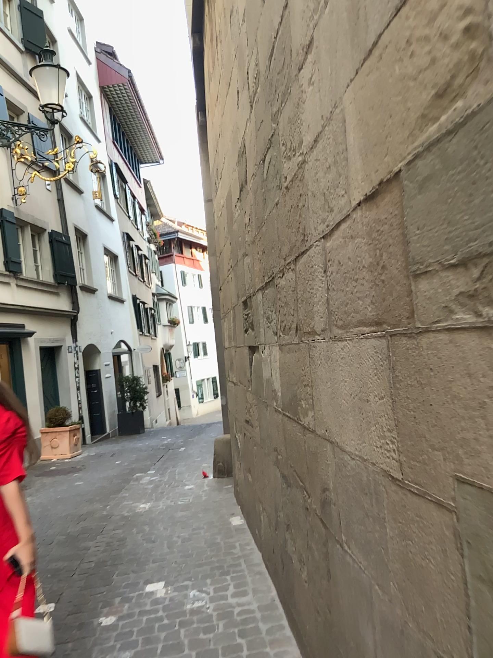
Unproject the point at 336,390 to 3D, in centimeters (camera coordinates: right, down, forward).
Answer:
(25, 19, 152)

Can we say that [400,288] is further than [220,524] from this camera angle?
No

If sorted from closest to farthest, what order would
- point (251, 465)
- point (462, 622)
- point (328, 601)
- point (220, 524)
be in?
point (462, 622)
point (328, 601)
point (251, 465)
point (220, 524)

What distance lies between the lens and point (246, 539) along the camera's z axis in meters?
3.82

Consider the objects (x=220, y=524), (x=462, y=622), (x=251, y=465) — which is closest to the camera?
(x=462, y=622)

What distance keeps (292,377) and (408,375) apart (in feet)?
3.54

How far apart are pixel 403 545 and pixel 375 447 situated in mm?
212

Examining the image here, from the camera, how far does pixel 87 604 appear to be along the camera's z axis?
316 centimetres

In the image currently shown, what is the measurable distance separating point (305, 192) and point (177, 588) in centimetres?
246

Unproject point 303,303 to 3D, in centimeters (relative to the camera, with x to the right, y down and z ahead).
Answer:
(19, -6, 185)

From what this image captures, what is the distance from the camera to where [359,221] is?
125 centimetres

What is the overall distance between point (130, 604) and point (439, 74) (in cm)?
308

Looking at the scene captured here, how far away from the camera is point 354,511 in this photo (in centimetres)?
144

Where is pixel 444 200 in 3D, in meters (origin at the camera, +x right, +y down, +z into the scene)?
(0.31, -0.19, 0.86)

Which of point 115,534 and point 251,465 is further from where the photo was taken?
point 115,534

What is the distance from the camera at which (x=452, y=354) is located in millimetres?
875

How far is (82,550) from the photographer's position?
4.09 m

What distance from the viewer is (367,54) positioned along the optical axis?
114cm

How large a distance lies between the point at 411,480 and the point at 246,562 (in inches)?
104

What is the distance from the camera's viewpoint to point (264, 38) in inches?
92.8

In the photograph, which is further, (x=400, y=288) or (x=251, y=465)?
(x=251, y=465)

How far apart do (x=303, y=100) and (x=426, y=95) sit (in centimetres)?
84

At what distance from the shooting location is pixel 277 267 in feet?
7.53
